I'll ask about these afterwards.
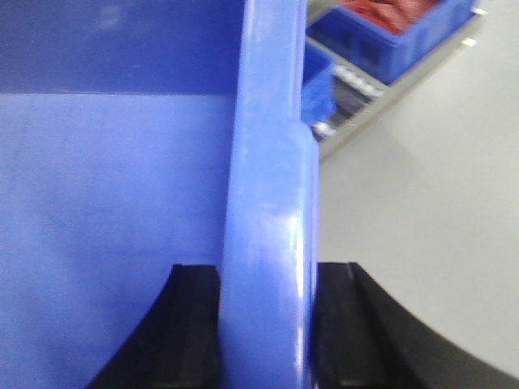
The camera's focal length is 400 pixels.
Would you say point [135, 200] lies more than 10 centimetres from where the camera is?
Yes
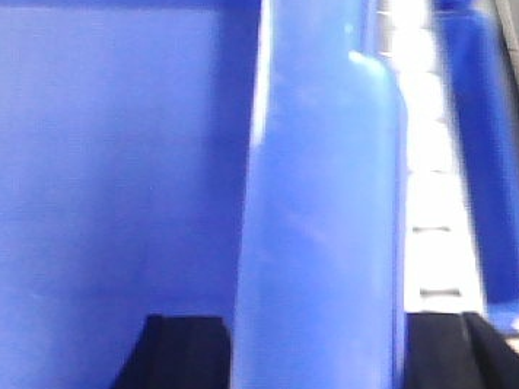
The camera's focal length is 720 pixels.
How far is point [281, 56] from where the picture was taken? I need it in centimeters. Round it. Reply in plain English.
Maybe 11 centimetres.
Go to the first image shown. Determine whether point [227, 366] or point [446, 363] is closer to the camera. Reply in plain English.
Point [446, 363].
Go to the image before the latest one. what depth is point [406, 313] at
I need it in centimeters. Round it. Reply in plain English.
The depth is 8 centimetres.
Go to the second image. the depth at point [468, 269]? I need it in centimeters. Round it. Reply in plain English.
Point [468, 269] sits about 36 centimetres away.
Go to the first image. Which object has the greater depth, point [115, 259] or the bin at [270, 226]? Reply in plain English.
Point [115, 259] is more distant.
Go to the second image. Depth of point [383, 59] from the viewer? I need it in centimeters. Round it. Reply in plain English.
I'd say 11 centimetres.
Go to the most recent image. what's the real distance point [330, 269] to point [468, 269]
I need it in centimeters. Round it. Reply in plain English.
roughly 28 centimetres
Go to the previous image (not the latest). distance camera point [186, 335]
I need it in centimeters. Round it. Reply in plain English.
Roughly 8 centimetres.
